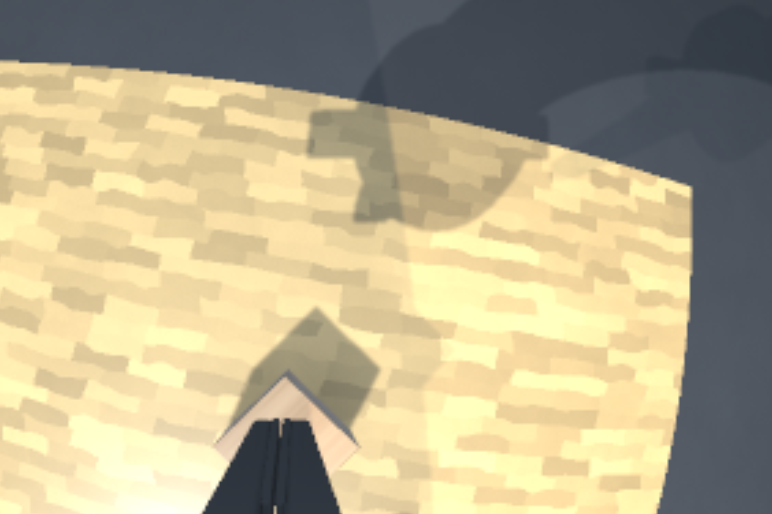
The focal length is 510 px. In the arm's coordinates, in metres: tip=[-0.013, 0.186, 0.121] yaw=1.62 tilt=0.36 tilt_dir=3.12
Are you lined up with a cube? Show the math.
Cube: at (297, 408)
Spot straight below the gripper: (288, 398)
Gap right in the picture ~ 0.004 m
Gap up in the picture ~ -0.004 m
Picture right, in the arm's axes = (cos(yaw), sin(yaw)) = (cos(1.62), sin(1.62)) = (-0.049, 0.999)
Picture up, in the arm's axes = (-sin(yaw), cos(yaw)) = (-0.999, -0.049)
Move = gap right * picture right + gap up * picture up = 0.004 * (-0.049, 0.999) + (-0.004) * (-0.999, -0.049) = (0.004, 0.004) m
New position = tip + move = (-0.013, 0.186) + (0.004, 0.004) = (-0.009, 0.190) m
Length of the move = sqrt(0.004**2 + 0.004**2) = 0.006 m
Lined up (within 0.02 m)? 0.006 < 0.02, so yes
